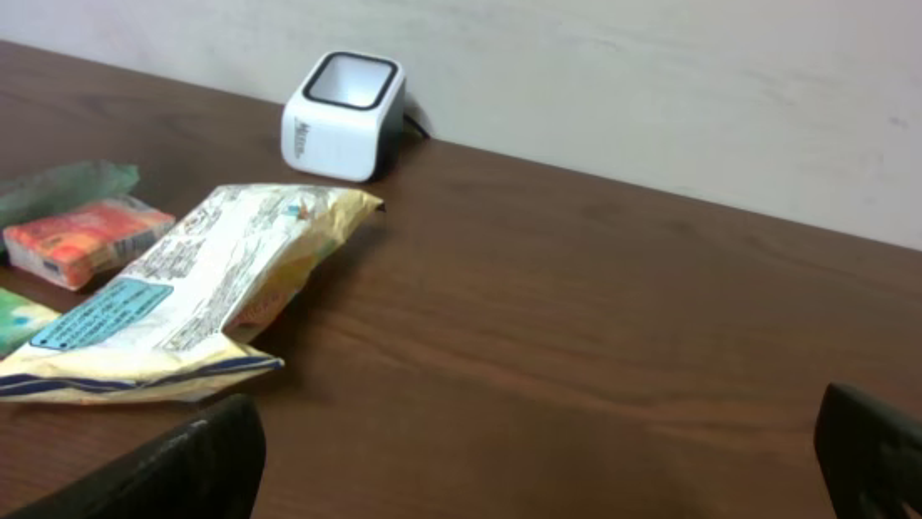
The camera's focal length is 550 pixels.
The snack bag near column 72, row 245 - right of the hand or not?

no

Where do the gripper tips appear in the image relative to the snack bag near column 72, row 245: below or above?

below

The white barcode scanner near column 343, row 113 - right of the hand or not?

no

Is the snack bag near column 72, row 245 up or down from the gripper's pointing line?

down

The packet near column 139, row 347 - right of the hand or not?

no

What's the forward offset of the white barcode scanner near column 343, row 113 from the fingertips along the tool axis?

41.5 centimetres

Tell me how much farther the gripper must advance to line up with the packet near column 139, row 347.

12.9 centimetres

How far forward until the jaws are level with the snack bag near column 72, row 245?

21.2 centimetres

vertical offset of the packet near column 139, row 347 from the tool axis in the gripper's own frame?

down 7.3 centimetres

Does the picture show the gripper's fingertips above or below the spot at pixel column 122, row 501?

above

